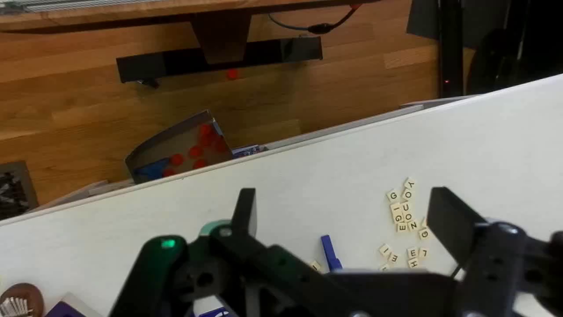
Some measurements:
Say the depth of pixel [495, 304]. In metres, please.
=> 0.07 m
Say the depth of pixel [38, 126]. In metres, please.
=> 1.28 m
Say the depth of pixel [521, 41]. In metres, please.
=> 1.27 m
Say the depth of pixel [503, 295]. In metres, please.
=> 0.08 m
Say the depth of pixel [427, 92]. In metres, please.
=> 1.50 m
Say the depth of pixel [11, 162]. In metres, please.
=> 1.28 m
Is pixel [275, 201] out past 0.25 m from the camera? Yes or no?
=> Yes
How far off is pixel [38, 126] from pixel [521, 41]? In metres, please.
=> 1.94 m
